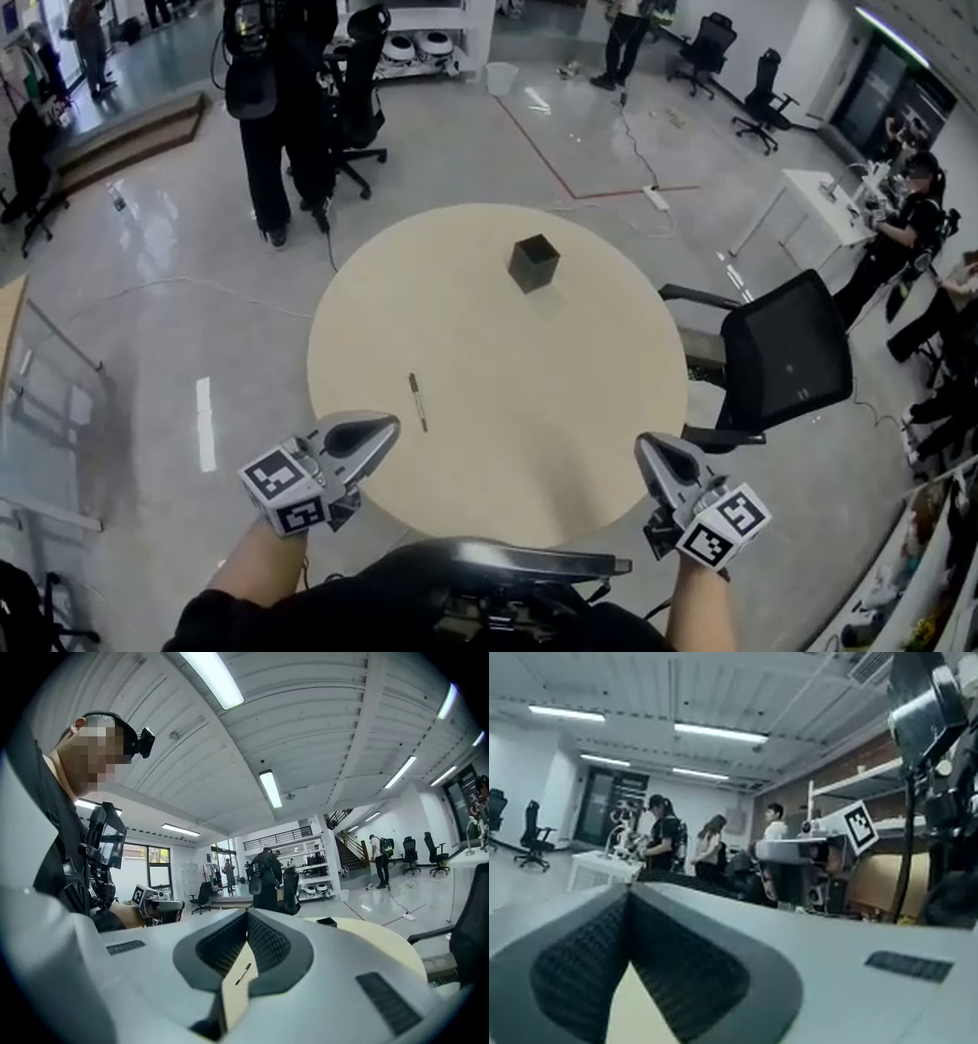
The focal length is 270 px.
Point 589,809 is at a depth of 15.2 feet.
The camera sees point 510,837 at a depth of 12.9 feet.
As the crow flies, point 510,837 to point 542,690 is 9.3 feet.
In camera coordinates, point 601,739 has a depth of 14.8 feet.
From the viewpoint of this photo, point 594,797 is 15.2 feet away.
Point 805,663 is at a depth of 7.1 feet.
